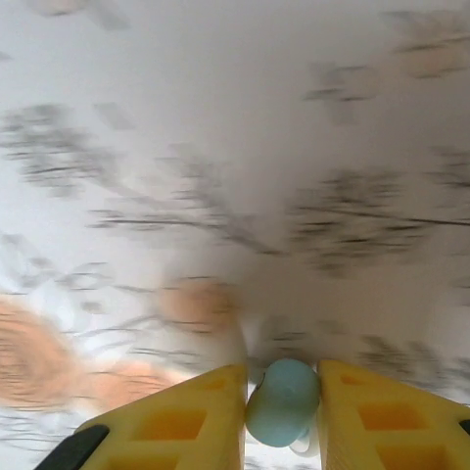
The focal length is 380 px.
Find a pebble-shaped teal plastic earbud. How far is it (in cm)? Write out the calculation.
Pixel: (281, 406)
Endpoints: (264, 443), (304, 363)
Span in pixels = sqrt((304 - 264)^2 + (443 - 363)^2) = 89 px
True span: about 2.0 cm
Distance from the camera = focal length * true span / span in pixels = 380 * 2.0 / 89 = 8.5 cm
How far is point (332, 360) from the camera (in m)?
0.09
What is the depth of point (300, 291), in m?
0.09
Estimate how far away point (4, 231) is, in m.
0.08
